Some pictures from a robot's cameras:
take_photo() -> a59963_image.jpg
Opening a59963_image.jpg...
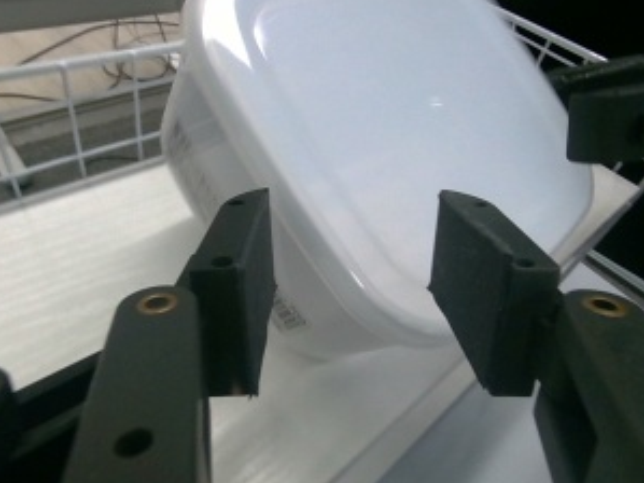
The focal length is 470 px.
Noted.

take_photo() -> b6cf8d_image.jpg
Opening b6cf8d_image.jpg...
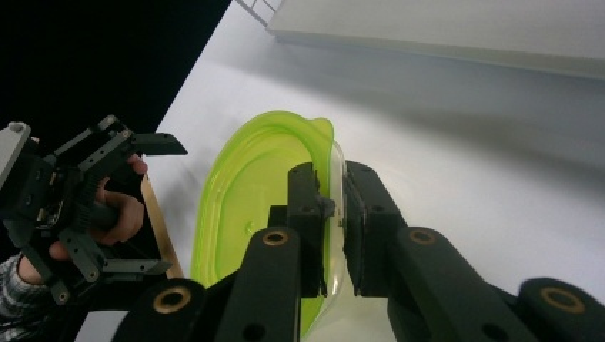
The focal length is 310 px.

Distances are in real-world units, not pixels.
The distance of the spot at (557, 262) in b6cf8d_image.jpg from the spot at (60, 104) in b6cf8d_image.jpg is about 92 centimeters.
